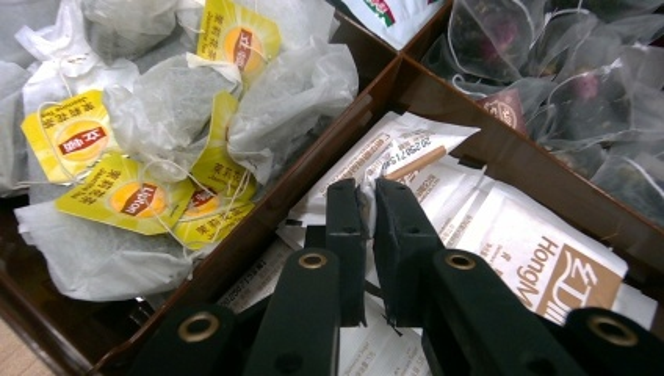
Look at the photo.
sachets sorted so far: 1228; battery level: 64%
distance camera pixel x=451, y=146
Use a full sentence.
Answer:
Along the camera's viewing axis, pixel x=451, y=146 is 11.5 cm out.
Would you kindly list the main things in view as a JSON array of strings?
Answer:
["brown compartment tray", "tea bags with yellow tags", "white and brown paper sachets", "translucent mesh tea bags", "black gripper"]
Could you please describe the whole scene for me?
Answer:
A black gripper is reaching into a dark brown tray divided into compartments. One compartment holds tea bags with yellow tags, another holds white and brown paper sachets, and a third holds translucent mesh bags. The gripper's jaws are closed around part of a white sachet in the middle.
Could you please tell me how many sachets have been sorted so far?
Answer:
So far, 1228 sachets have been sorted.
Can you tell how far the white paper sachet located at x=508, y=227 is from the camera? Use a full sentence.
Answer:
Along the camera's viewing axis, the white paper sachet located at x=508, y=227 is 11.9 cm out.
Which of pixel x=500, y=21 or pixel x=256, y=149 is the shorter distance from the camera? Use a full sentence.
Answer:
In the depth comparison of pixel x=500, y=21 and pixel x=256, y=149, the closer one is pixel x=256, y=149.
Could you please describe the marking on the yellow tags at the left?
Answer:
The yellow tags carry a red and orange Lipton logo along with printed Chinese characters.
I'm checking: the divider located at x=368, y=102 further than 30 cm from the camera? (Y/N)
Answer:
N
